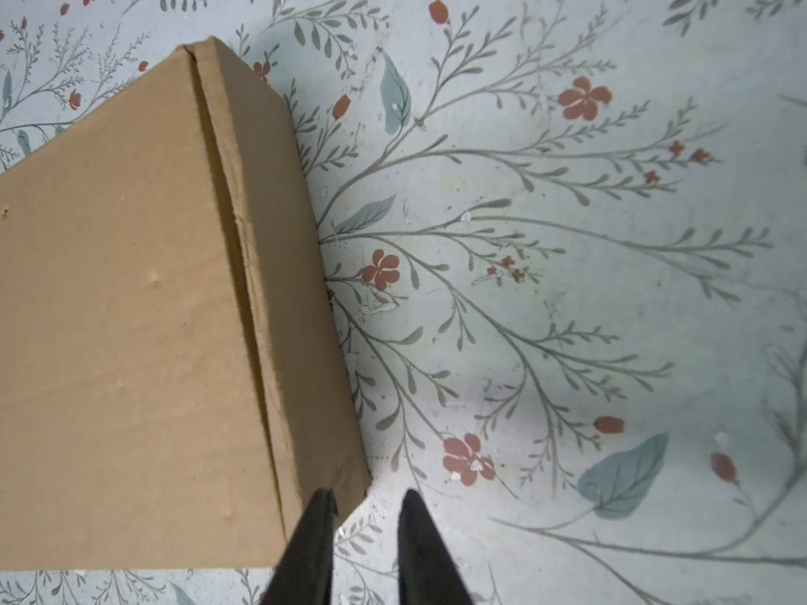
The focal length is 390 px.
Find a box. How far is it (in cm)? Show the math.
Position in the image: (73, 342)
Edge pixels: (48, 143), (140, 569)
Span in the image = √((140 - 48)² + (569 - 143)²) = 436 px
Physical span ≈ 15.9 cm
Depth = focal length × physical span / span in the image = 390 × 15.9 / 436 = 14.2 cm
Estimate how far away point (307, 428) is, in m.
0.126
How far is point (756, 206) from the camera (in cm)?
11.4
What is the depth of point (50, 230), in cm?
15.9
